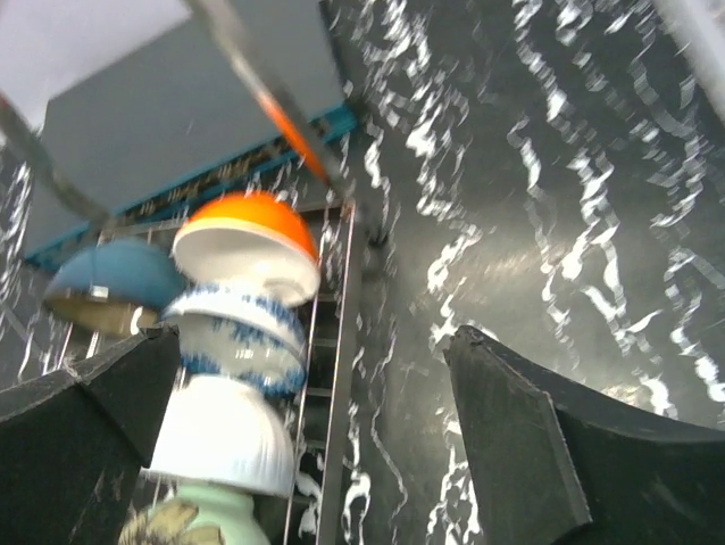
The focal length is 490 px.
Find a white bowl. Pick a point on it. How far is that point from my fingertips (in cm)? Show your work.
Where the fingertips would meet: at (310, 335), depth ≈ 14.9 cm
White bowl: at (223, 445), depth ≈ 29.7 cm
Forward = object depth - fingertip depth = 29.7 - 14.9 = 14.8 cm
Right of the fingertips ≈ -6.1 cm
Down from the fingertips ≈ 8.4 cm
Total distance = √(forward² + right² + down²) = √(14.8² + (-6.1)² + 8.4²) = 18.1 cm
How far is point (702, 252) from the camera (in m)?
0.355
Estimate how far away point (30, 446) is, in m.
0.077
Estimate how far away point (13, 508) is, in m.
0.073
